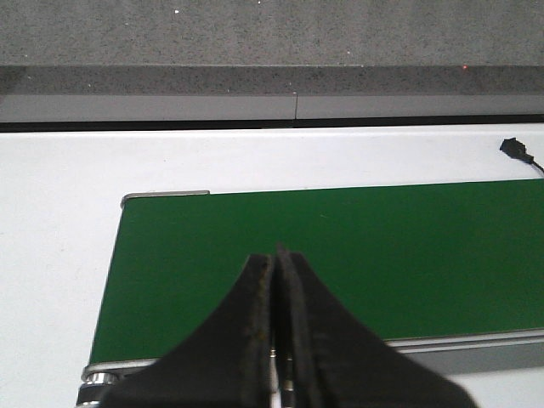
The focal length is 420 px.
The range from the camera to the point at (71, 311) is 0.37 m.
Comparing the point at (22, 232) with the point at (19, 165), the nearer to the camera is the point at (22, 232).
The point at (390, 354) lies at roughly 0.07 m from the camera.
